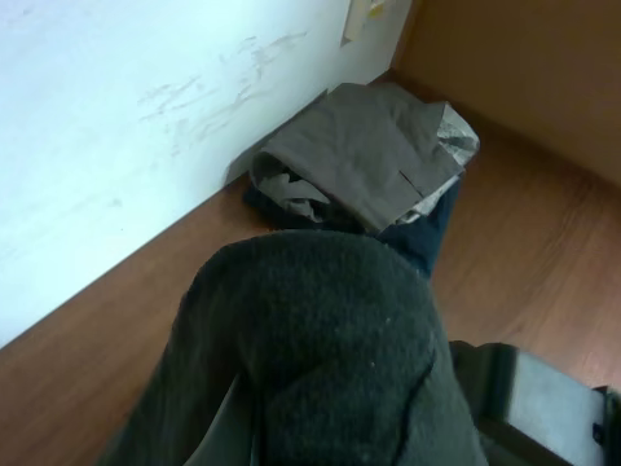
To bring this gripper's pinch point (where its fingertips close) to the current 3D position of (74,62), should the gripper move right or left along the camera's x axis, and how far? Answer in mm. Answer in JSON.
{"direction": "left", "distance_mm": 173}

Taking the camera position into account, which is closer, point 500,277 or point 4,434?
point 4,434

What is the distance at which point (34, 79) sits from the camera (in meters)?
0.289

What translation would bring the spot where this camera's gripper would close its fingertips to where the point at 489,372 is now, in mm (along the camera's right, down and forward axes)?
(82, 23, 82)

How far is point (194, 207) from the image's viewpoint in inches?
22.46

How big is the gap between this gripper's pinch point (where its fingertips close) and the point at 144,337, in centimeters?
40.8

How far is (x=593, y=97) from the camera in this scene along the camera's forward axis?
0.707m

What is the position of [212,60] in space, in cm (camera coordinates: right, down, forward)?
(-10.3, -18.1, 43.1)

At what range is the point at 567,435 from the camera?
172 millimetres

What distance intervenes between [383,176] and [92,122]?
34.3 centimetres

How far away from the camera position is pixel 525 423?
0.167m

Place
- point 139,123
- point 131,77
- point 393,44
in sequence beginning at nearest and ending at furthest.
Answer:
point 131,77 < point 139,123 < point 393,44

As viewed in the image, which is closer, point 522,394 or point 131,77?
point 522,394

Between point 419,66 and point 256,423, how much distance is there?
886 mm

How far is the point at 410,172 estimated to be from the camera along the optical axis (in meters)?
0.556

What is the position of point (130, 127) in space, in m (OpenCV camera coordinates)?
(-0.175, -0.102, 0.391)

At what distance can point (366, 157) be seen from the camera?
0.558 metres

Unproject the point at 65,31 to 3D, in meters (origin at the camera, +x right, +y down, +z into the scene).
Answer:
(-0.178, -0.146, 0.288)

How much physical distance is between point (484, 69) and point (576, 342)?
1.604ft

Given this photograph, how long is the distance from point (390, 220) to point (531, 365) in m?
0.335

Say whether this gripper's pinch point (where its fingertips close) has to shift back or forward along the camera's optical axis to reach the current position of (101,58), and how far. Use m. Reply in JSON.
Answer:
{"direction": "forward", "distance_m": 0.229}

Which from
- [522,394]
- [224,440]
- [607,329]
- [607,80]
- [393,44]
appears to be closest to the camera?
[224,440]

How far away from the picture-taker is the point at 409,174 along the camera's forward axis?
0.554 meters

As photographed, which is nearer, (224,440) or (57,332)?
(224,440)

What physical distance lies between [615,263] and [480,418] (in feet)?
1.960

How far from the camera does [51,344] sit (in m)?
0.430

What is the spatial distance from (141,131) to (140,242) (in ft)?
0.534
